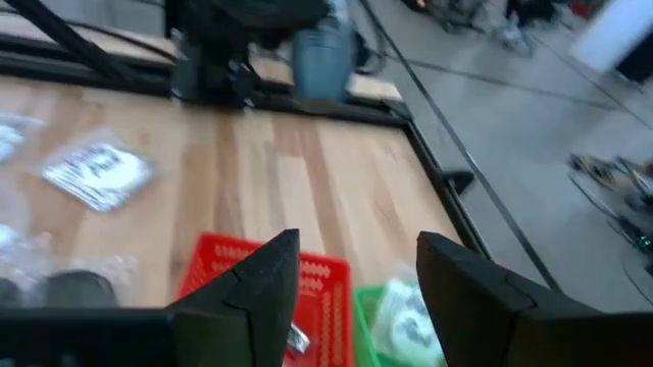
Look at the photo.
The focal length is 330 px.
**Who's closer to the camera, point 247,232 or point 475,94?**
point 247,232

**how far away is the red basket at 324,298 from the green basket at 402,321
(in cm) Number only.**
8

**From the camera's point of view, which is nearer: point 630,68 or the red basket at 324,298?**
red basket at 324,298

